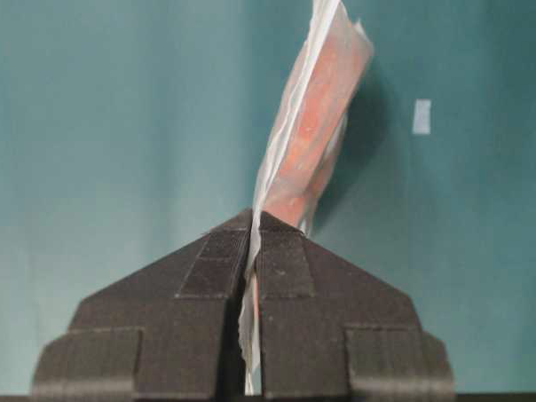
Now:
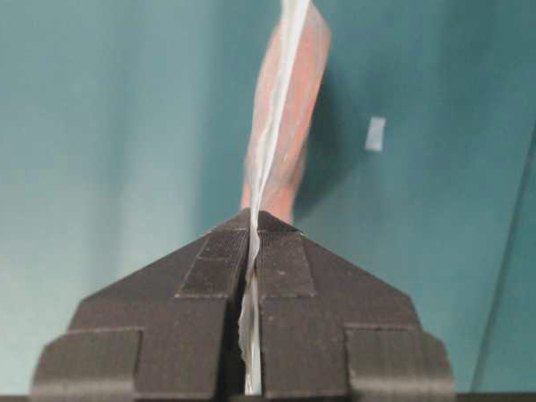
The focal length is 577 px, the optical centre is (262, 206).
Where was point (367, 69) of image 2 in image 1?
[407, 51]
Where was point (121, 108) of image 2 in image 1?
[162, 118]
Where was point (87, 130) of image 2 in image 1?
[132, 143]
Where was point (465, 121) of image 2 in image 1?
[517, 93]
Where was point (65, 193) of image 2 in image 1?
[116, 207]
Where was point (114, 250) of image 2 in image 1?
hidden
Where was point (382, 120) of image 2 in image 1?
[428, 102]
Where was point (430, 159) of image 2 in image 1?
[483, 137]
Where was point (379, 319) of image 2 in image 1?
on the gripper
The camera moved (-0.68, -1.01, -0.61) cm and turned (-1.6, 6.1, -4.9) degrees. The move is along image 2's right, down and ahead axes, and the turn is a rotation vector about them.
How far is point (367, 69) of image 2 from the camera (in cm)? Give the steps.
Match in image 1: (407, 51)
Lens distortion: small
Corrected for the turn = (407, 51) rotated by (1.6, -6.1, 4.9) degrees = (357, 47)
Parallax in y = 47 - 69 = -22 px
Pixels from centre = 47 - 206 = -159 px
Depth = (focal length * move down - pixels from centre * move ahead) / parallax = (577 * (-1.01) - (-159) * (-0.61)) / (-22) = (-582.77 - 96.99) / (-22) = -679.76 / (-22) = 30.9 cm
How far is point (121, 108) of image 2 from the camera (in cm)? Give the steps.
Match in image 1: (162, 118)
Lens distortion: small
Corrected for the turn = (162, 118) rotated by (1.6, -6.1, 4.9) degrees = (106, 88)
Parallax in y = 88 - 108 = -20 px
Pixels from centre = 88 - 206 = -118 px
Depth = (focal length * move down - pixels from centre * move ahead) / parallax = (577 * (-1.01) - (-118) * (-0.61)) / (-20) = (-582.77 - 71.98) / (-20) = -654.75 / (-20) = 32.7 cm
